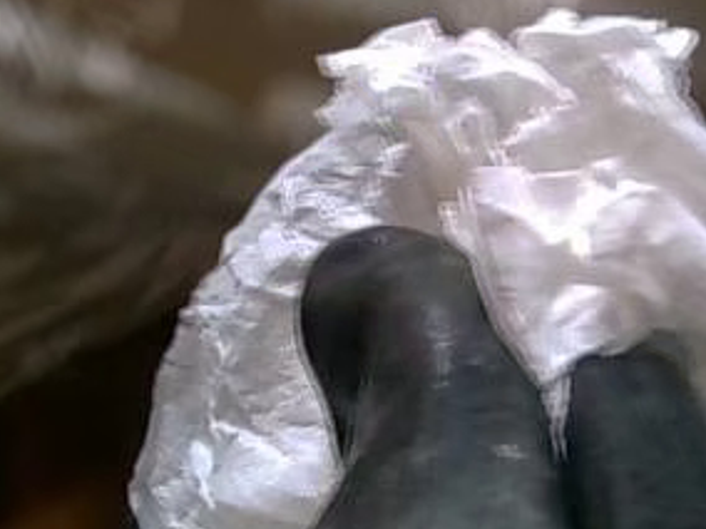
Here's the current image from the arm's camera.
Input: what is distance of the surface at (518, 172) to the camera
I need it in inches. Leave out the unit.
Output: 4.1
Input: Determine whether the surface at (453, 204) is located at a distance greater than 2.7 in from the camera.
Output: yes
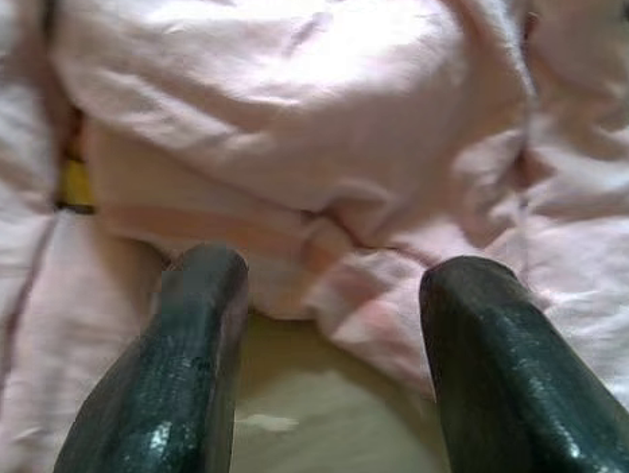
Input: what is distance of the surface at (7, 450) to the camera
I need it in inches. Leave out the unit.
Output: 6.4
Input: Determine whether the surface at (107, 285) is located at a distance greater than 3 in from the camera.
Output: yes
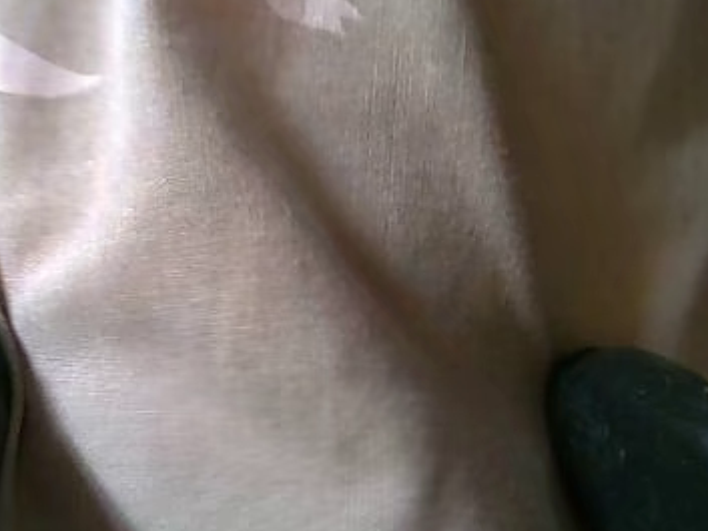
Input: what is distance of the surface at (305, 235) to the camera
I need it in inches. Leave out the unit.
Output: 3.3
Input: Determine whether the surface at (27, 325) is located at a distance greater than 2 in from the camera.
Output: yes
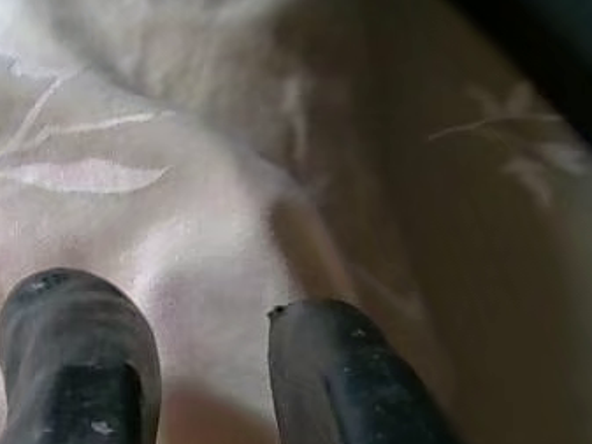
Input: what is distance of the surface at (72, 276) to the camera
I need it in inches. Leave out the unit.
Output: 3.8
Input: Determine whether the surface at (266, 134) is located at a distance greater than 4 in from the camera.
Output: yes
